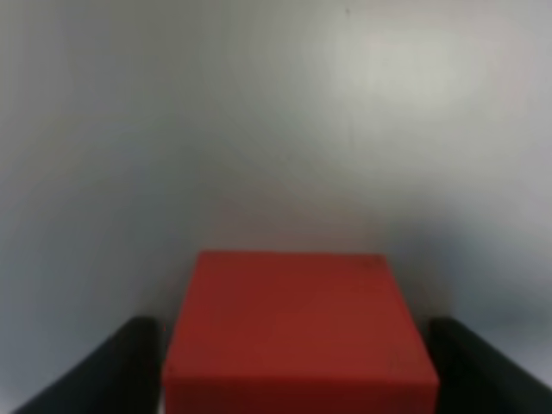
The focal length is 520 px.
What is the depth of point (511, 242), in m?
0.119
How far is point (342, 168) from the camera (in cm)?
11.2
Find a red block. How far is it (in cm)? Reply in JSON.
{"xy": [297, 328], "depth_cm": 9.6}
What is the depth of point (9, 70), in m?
0.102
